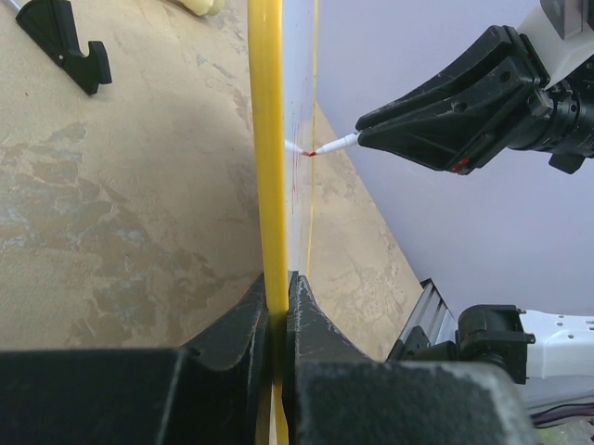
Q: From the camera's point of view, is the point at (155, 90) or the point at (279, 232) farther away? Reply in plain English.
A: The point at (155, 90), it's more distant.
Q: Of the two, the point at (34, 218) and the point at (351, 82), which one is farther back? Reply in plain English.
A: The point at (351, 82).
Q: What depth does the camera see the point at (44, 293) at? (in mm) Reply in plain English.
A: Maybe 204 millimetres.
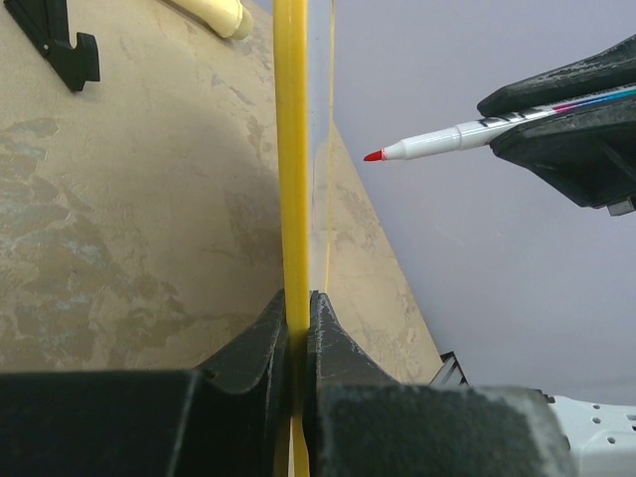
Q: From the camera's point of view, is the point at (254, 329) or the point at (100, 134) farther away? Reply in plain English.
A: The point at (100, 134), it's more distant.
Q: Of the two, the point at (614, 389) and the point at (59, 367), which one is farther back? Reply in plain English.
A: The point at (614, 389).
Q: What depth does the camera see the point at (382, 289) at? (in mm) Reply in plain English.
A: Maybe 588 millimetres.
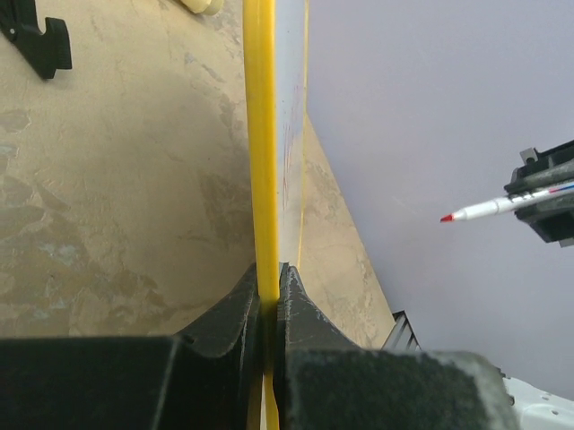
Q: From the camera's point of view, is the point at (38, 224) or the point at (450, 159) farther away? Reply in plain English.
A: The point at (450, 159), it's more distant.
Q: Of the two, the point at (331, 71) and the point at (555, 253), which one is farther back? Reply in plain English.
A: The point at (331, 71).
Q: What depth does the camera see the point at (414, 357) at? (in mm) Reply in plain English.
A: Maybe 34 millimetres.
